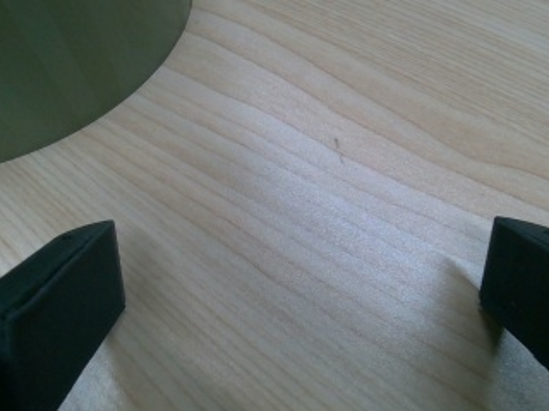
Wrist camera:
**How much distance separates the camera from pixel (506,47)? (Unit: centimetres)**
It's about 14.0 centimetres away.

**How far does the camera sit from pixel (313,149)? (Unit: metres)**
I'd estimate 0.118 metres.

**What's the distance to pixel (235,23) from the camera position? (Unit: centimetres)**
About 14.4 centimetres.

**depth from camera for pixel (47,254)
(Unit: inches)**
Approximately 2.6 inches.

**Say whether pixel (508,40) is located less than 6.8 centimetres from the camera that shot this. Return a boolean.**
false

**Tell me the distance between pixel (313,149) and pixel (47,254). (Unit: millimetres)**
The distance is about 78 millimetres.

